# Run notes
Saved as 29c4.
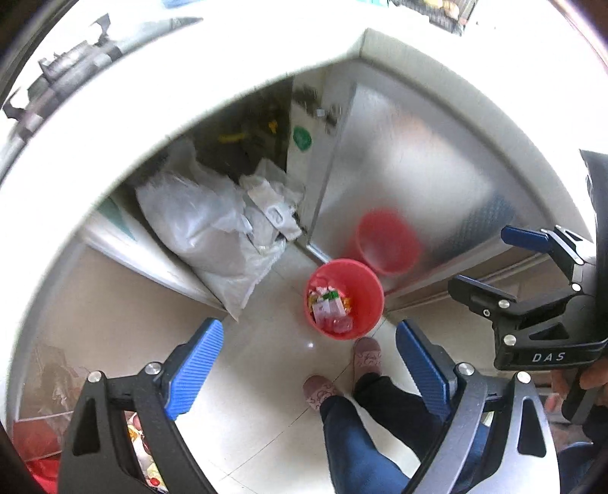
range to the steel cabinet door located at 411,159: 29 cm
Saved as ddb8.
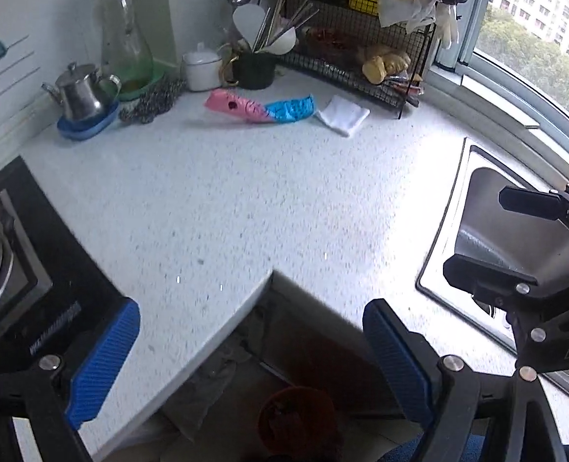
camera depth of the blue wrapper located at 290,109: 48 cm
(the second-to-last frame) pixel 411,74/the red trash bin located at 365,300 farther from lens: the red trash bin located at 365,300
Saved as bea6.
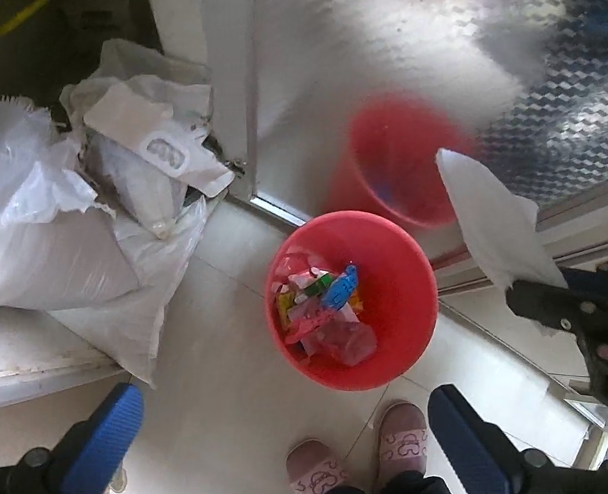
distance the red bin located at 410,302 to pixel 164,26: 46 cm
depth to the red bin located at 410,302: 46 cm
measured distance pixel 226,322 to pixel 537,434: 85 cm
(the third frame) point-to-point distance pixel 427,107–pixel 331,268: 38 cm
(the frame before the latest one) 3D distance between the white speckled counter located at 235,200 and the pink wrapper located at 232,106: 17 cm
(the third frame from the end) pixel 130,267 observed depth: 22 cm
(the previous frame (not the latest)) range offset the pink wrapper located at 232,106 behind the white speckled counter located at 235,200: 6 cm
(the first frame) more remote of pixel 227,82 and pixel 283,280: pixel 283,280
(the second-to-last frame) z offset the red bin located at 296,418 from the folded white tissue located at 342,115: 33 cm
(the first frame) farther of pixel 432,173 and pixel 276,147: pixel 276,147
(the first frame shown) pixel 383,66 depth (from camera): 19 cm
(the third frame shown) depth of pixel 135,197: 41 cm
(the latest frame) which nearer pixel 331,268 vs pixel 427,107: pixel 427,107
